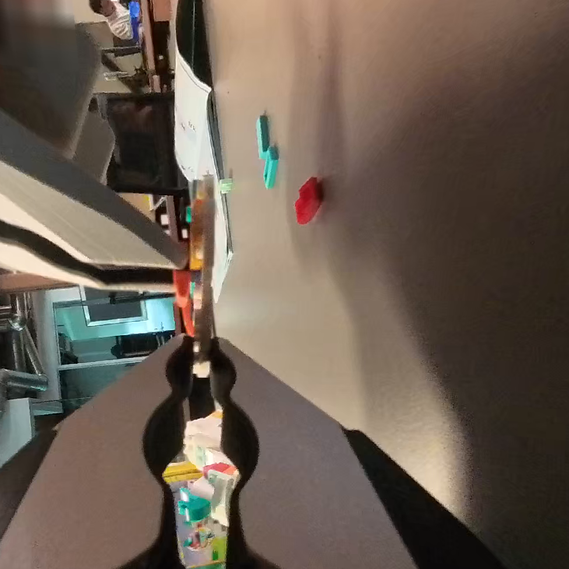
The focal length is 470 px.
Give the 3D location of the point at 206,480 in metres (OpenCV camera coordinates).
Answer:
(-0.046, 0.116, 0.256)

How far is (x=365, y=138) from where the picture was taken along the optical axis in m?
0.129

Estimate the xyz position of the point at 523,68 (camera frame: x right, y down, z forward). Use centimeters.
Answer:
(3.1, -2.7, 7.8)

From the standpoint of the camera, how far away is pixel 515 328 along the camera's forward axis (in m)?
0.078

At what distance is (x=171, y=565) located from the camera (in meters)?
0.067

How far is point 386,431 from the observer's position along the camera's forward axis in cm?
12.0

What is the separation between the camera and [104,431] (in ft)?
0.282

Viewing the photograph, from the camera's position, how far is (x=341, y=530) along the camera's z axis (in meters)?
0.071

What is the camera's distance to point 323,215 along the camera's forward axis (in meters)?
0.161

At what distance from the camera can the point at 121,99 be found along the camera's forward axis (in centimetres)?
226.4

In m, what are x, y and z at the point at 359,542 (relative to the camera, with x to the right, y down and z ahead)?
(0.012, 0.040, 0.069)

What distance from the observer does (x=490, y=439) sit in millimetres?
82

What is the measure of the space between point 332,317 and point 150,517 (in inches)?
3.96
